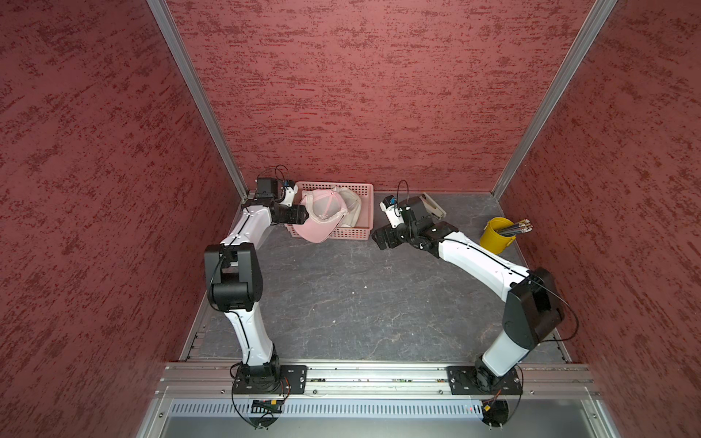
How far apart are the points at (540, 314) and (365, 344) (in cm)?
51.6
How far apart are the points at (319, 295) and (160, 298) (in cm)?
46.0
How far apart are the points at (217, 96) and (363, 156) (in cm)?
57.1
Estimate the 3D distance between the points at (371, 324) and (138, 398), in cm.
64.6
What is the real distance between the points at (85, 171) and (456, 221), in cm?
115.6
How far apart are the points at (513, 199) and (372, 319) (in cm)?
80.1
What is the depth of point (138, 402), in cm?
68.0
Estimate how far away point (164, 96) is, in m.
0.76
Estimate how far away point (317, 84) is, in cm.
88.0
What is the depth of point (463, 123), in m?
1.00
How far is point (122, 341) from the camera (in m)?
0.63
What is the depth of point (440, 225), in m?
0.65
